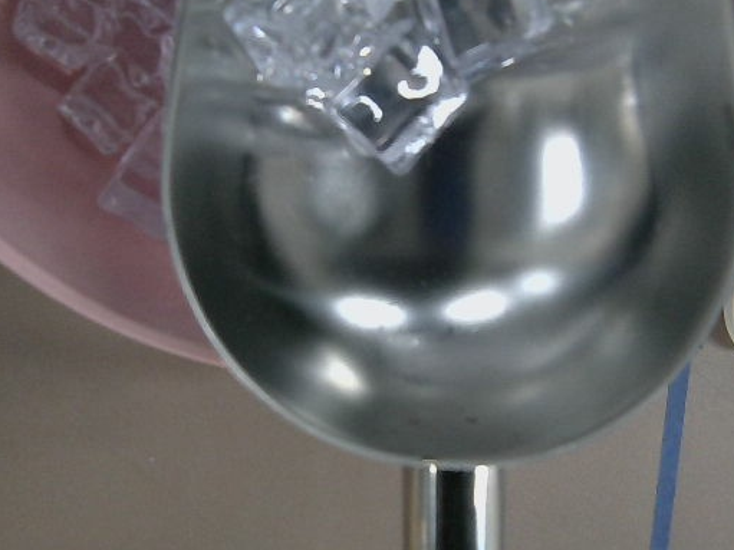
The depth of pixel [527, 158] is 13.8 cm.
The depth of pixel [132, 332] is 13.6 cm.
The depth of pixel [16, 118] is 15.8 cm.
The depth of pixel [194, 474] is 24.5 cm.
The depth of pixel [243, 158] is 13.0 cm.
